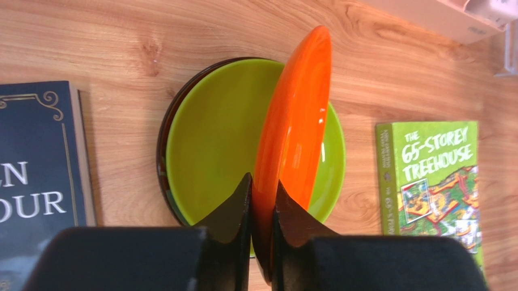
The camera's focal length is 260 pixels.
Would a stick that only spans the distance from the camera to the green book at (427,150) be long enough to touch the blue book at (45,185) from the camera? -> yes
If the camera's view of one object were obstructed by the other after lining them up, which would be doing the obstructing, the blue book at (45,185) or the green book at (427,150)? -> the blue book
Should someone behind the camera, looking the same way, grab the blue book at (45,185) with their left or right hand to avoid reaching across their body? -> left
Suppose the robot is aiming for the green book at (427,150) but is positioned above the blue book at (45,185) by mistake. To fix this, should it move left or right? -> right
